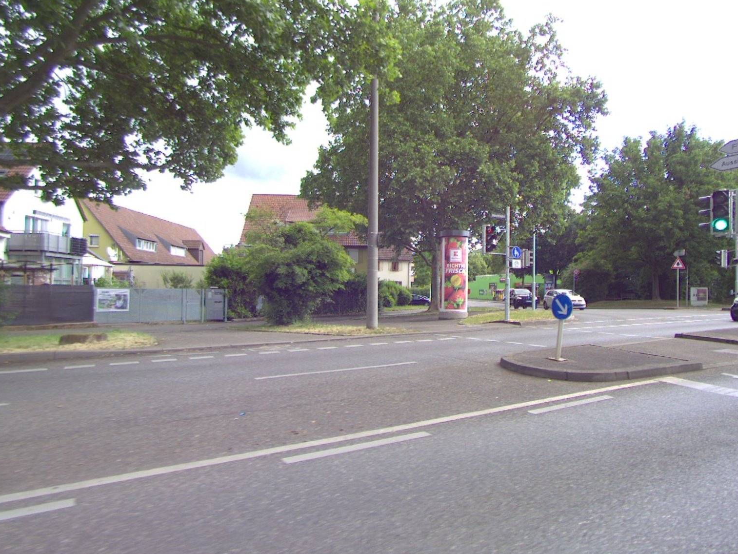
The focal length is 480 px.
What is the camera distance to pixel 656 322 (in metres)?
16.3

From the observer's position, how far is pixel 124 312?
896 inches

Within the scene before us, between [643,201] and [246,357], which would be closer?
[246,357]

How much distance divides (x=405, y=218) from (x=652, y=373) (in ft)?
62.5

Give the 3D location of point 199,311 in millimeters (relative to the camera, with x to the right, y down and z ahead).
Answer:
(-10572, 2072, 29837)

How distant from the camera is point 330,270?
19.6 meters

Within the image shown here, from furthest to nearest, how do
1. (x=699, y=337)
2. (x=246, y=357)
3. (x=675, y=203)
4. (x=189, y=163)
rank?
(x=675, y=203) → (x=189, y=163) → (x=699, y=337) → (x=246, y=357)

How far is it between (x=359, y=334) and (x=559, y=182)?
903 inches

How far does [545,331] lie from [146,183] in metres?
12.5

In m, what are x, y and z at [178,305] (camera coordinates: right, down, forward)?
(-9.92, 1.44, 24.93)

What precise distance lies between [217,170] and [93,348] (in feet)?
31.1

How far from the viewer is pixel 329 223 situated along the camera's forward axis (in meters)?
19.0

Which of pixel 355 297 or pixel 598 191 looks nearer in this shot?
pixel 355 297

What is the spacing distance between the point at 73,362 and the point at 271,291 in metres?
11.9

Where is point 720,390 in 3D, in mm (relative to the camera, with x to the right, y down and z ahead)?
(4653, 1442, 6398)

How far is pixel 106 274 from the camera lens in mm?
36204

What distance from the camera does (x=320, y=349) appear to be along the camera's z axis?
9869 mm

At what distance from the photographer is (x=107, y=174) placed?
17.4m

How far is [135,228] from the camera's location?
52520 mm

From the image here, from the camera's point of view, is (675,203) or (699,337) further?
(675,203)

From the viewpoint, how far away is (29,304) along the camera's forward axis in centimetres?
1860

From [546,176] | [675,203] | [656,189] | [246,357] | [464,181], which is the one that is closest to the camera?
[246,357]

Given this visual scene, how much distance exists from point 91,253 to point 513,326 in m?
38.6
